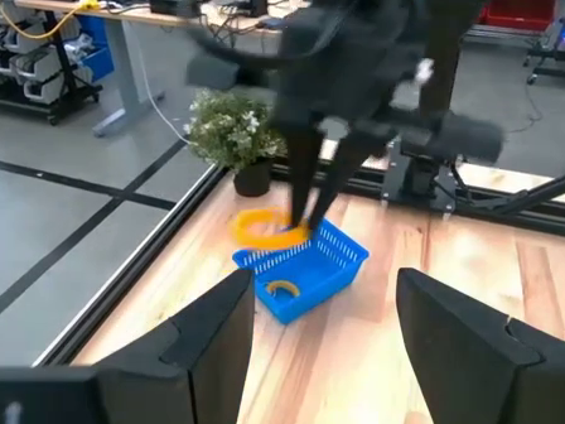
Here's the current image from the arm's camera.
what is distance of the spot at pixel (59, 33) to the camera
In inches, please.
approximately 103 inches

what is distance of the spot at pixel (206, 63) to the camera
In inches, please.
approximately 9 inches

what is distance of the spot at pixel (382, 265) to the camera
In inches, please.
approximately 24 inches

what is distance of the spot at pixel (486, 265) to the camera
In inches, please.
approximately 24 inches

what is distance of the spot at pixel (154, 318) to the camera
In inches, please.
approximately 21 inches

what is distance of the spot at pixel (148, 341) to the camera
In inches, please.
approximately 3 inches

